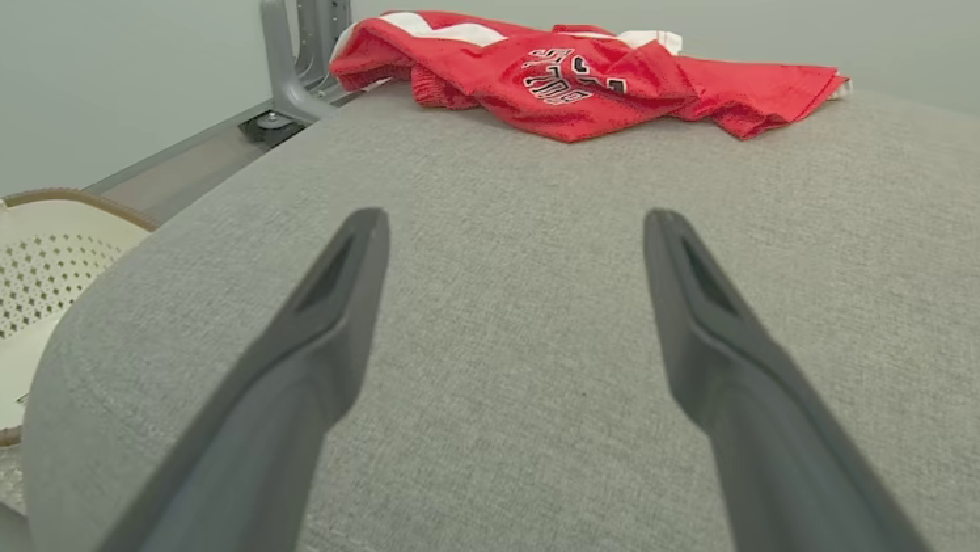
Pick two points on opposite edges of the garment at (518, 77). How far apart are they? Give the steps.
Actual span: about 34.1 cm
Edge pixels: (332, 61), (817, 104)
Apparent span = sqrt((817 - 332)^2 + (104 - 61)^2) = 487 px
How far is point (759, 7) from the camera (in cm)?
79.3
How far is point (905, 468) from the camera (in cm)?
21.9
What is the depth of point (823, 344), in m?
0.26
